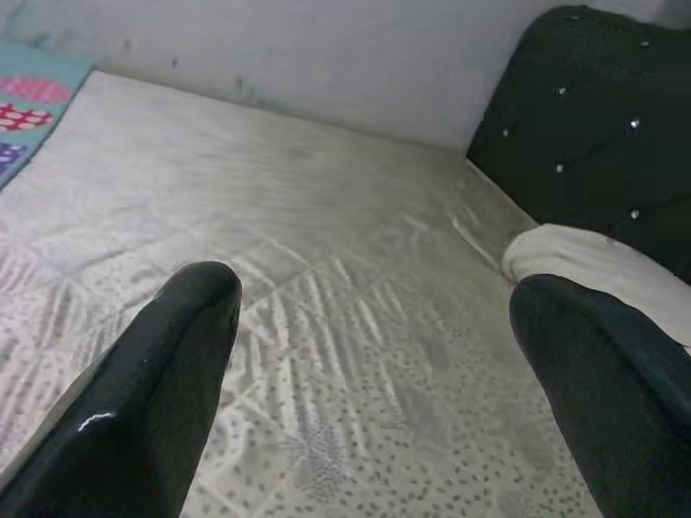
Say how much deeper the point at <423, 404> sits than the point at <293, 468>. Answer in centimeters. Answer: The depth gap between the point at <293, 468> and the farther point at <423, 404> is 13.4 cm.
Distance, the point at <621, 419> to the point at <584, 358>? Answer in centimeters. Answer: The 3D distance between the point at <621, 419> and the point at <584, 358> comes to 1.2 cm.
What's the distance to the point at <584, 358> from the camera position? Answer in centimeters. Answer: The point at <584, 358> sits 7.8 cm from the camera.
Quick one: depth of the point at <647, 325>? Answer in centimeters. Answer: The point at <647, 325> lies at roughly 7.5 cm from the camera.
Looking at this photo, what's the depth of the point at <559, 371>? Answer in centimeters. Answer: Along the camera's viewing axis, the point at <559, 371> is 8.6 cm out.
